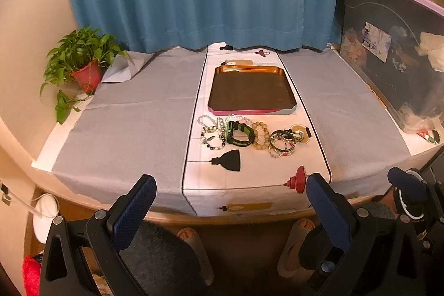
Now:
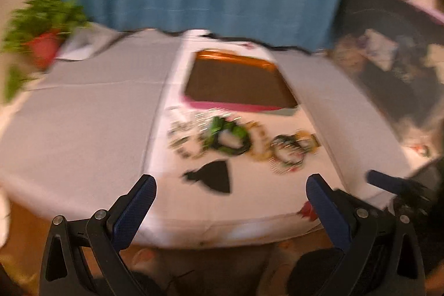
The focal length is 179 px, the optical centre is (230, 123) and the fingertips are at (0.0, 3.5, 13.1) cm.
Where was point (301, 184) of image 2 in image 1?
[290, 165]
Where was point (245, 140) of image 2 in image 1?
[250, 136]
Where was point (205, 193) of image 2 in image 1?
[223, 171]
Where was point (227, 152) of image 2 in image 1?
[238, 145]
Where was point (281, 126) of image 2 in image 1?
[280, 123]
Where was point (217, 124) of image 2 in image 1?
[230, 127]
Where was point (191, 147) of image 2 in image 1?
[216, 142]
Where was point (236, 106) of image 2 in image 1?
[247, 111]
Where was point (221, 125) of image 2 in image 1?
[234, 126]
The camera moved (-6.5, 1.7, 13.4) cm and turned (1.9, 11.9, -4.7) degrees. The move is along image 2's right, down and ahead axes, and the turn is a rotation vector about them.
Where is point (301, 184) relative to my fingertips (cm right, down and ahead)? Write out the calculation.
Match in image 1: (290, 165)
Lens distortion: noticeable, but triangulation still works here
With the camera's turn undone = (290, 165) rotated by (-1.9, -11.9, 4.7) degrees = (247, 172)
Disparity in x = 247 - 301 = -54 px
Pixels from centre = 247 - 230 = 17 px
Depth = (focal length × move right - pixels from centre × move ahead) / disparity = (179 × (-6.5) - 17 × 13.4) / (-54) = (-1163.5 - 227.8) / (-54) = -1391.3 / (-54) = 25.8 cm
Right of the camera ≈ 11.2 cm
Down from the camera ≈ 9.7 cm
From the fingertips = (right, down, depth) - fingertips = (11.2, 9.7, 25.8) - (0.0, 3.5, 13.1) = (11.2, 6.2, 12.7) cm
Would the fingertips close on that exact spot? no
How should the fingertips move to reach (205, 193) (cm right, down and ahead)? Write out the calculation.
Match in image 1: (223, 171)
Lens distortion: too large to triangulate
Estimated depth ≈ 22.0 cm
Right of the camera ≈ -3.4 cm
Down from the camera ≈ 9.2 cm
From the fingertips = (right, down, depth) - fingertips = (-3.4, 9.2, 22.0) - (0.0, 3.5, 13.1) = (-3.4, 5.7, 8.9) cm
Would the fingertips close on that exact spot? no
